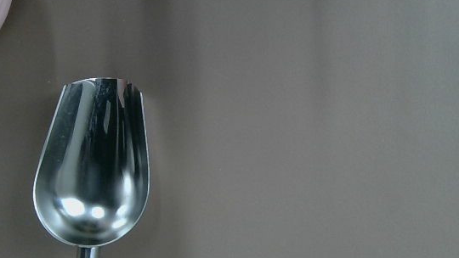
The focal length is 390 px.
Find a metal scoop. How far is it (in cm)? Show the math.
Location: (90, 187)
Opposite edges: (40, 219), (138, 219)
Apparent size = 138 − 40 = 98 px
True size ≈ 8.2 cm
Depth = focal length × true size ÷ apparent size = 390 × 8.2 ÷ 98 = 32.6 cm
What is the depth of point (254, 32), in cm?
35.8
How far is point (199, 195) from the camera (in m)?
0.37
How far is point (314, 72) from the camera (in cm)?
35.9
